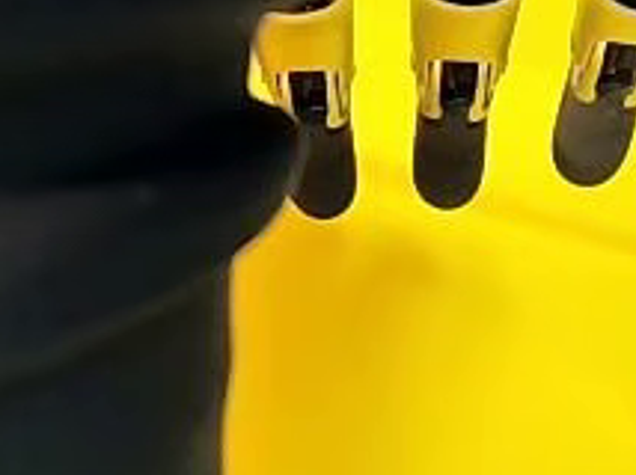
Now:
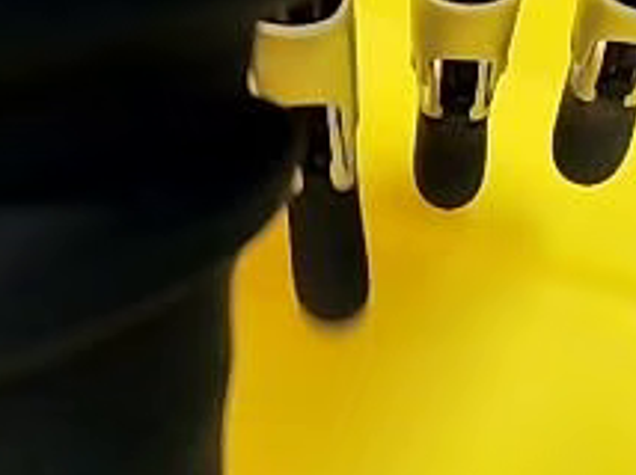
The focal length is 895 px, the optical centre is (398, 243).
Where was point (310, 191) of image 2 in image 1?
on the gripper
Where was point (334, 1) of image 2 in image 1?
on the gripper
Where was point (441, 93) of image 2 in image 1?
on the gripper
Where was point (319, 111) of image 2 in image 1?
on the gripper
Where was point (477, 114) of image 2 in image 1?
on the gripper
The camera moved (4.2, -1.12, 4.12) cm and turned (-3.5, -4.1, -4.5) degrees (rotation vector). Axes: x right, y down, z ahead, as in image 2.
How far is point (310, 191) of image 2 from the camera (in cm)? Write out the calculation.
Match in image 1: it moves with the camera, so can't triangulate
Depth by eye: about 15.7 cm
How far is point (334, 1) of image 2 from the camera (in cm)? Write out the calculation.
Match in image 1: it moves with the camera, so can't triangulate
Depth by eye: about 12.9 cm
